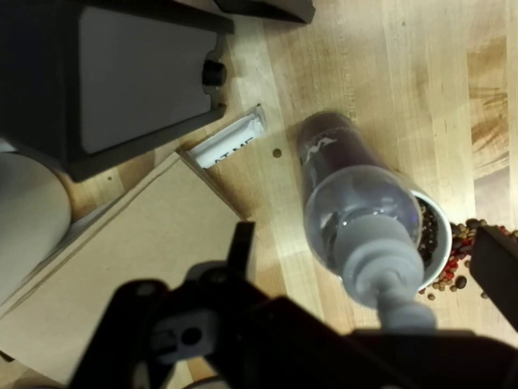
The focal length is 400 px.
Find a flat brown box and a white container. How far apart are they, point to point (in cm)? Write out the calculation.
Flat brown box: pixel (124, 265), depth: about 29.6 cm
White container: pixel (0, 216), depth: about 23.2 cm
Gap in the image plane: about 6.1 cm
Depth gap = 29.6 - 23.2 = 6.4 cm
Straight-line distance = sqrt(gap in the image plane^2 + depth gap^2) = sqrt(6.1^2 + 6.4^2) = 8.8 cm
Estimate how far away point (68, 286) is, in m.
0.301
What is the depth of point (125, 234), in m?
0.286
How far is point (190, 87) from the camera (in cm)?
20.5
